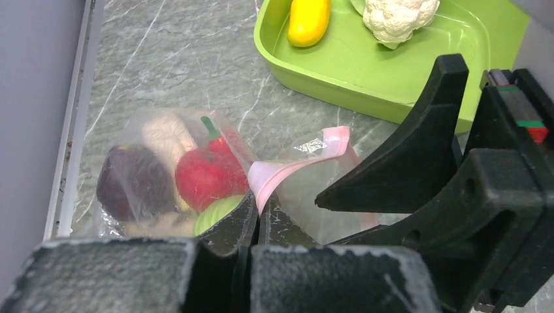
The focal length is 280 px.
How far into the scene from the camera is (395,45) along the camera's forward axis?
44.7cm

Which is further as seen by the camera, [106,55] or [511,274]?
[106,55]

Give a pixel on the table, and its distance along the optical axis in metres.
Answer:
(163, 65), 0.462 metres

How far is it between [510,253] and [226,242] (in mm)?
86

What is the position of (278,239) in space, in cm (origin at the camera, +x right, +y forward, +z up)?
(0.1, 7.9, -2.3)

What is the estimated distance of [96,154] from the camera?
0.404 metres

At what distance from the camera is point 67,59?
496mm

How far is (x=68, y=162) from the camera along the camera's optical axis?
0.415 meters

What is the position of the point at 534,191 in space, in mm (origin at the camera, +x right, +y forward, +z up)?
(67, 73, -9)

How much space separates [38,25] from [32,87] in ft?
0.365

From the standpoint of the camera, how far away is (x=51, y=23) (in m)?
0.474

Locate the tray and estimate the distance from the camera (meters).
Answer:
(366, 75), 0.441 meters

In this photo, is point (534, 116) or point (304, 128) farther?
point (304, 128)

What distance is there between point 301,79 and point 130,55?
0.306 meters

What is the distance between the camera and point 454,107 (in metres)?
0.132

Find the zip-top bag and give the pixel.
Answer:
(163, 166)

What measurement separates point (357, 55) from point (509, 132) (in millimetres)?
401

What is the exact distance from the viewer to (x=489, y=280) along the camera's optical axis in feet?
0.318

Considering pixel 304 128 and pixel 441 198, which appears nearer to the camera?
pixel 441 198

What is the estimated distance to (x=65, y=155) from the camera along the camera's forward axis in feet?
1.387
